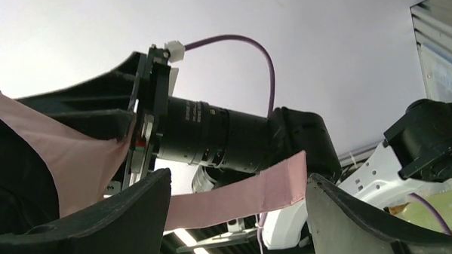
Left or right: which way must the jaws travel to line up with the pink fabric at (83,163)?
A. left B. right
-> A
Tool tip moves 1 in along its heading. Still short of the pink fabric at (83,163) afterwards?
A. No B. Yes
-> A
